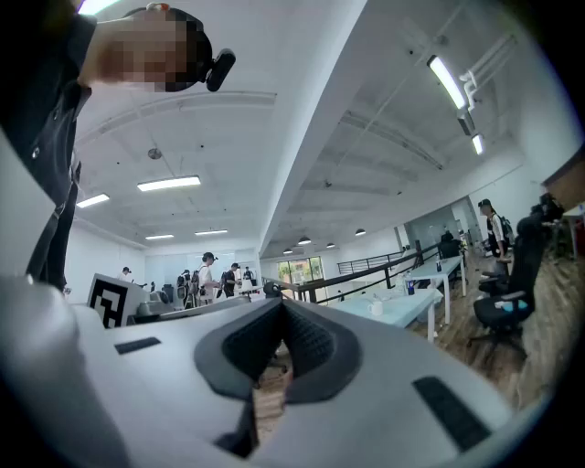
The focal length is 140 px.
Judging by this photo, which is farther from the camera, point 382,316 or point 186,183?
point 186,183

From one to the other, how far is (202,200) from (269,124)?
3168 millimetres

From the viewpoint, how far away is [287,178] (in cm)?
140.9

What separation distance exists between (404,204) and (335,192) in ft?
11.043

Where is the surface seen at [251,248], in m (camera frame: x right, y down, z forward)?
(-1.495, 0.647, 5.936)

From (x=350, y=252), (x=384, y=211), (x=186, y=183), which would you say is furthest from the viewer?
(x=350, y=252)

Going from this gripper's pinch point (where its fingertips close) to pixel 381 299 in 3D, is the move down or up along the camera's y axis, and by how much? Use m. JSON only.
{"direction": "down", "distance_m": 0.613}

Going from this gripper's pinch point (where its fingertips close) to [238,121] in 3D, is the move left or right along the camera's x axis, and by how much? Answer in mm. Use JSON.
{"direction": "left", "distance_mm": 801}

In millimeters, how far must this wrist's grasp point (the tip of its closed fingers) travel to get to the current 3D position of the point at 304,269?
8190

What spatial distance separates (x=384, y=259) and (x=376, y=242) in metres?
0.937

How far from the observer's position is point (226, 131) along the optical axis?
2.028 metres

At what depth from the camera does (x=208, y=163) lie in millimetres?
2651

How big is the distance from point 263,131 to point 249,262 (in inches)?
193.10

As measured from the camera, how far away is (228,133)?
2094mm

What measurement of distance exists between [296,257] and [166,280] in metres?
6.462

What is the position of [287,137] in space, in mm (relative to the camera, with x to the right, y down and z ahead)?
(16, -1005, 1282)

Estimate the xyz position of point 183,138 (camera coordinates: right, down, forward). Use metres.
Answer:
(-1.867, -1.730, 1.874)

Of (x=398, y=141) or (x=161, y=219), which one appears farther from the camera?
(x=161, y=219)

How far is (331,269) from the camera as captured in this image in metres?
8.099

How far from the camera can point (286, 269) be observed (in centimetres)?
771.8

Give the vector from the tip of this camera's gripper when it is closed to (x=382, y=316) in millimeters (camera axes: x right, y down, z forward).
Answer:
(716, 560, 698)

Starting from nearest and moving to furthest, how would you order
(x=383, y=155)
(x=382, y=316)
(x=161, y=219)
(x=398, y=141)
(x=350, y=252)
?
(x=382, y=316)
(x=398, y=141)
(x=383, y=155)
(x=161, y=219)
(x=350, y=252)

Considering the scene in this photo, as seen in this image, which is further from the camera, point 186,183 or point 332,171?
point 332,171

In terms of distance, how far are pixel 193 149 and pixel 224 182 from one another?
127.1cm

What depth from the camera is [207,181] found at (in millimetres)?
3210

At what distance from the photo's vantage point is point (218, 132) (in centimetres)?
201.3

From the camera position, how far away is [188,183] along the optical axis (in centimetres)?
196.2
